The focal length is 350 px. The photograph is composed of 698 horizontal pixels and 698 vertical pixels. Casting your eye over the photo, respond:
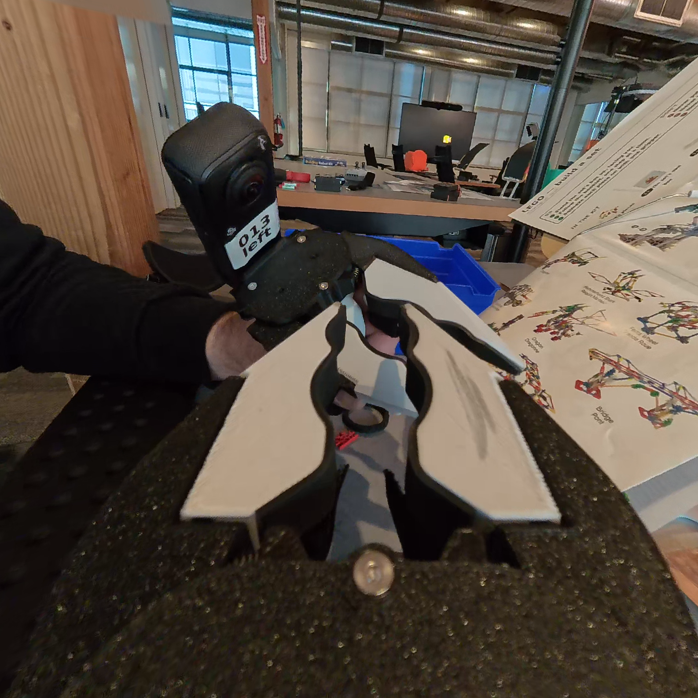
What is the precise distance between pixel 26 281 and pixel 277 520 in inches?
13.99

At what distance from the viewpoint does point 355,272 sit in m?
0.211

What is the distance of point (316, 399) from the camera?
3.53 inches

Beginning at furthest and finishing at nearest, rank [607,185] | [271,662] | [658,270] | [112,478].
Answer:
[607,185] > [112,478] > [658,270] > [271,662]

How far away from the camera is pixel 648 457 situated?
0.132 meters

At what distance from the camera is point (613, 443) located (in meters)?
0.143

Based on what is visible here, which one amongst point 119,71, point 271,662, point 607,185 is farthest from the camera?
point 119,71

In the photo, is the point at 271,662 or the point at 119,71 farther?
the point at 119,71

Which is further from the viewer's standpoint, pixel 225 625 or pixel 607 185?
pixel 607 185

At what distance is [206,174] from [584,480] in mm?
160

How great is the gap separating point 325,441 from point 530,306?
8.15 inches

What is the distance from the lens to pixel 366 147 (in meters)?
4.833

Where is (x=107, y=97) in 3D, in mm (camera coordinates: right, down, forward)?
(-394, -416, 617)

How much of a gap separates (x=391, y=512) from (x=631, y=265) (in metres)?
0.232

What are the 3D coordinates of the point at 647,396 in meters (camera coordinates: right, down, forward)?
(0.133, 0.021, 0.147)

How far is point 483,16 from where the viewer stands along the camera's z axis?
4.517 m

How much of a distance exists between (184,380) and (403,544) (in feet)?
0.754

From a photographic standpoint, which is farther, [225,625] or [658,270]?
[658,270]

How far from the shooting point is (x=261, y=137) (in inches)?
6.04

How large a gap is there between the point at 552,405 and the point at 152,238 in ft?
2.733

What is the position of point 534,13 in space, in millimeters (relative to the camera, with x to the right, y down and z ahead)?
(2476, -4438, 4464)

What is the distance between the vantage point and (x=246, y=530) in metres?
0.063

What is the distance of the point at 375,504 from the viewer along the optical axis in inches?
10.28
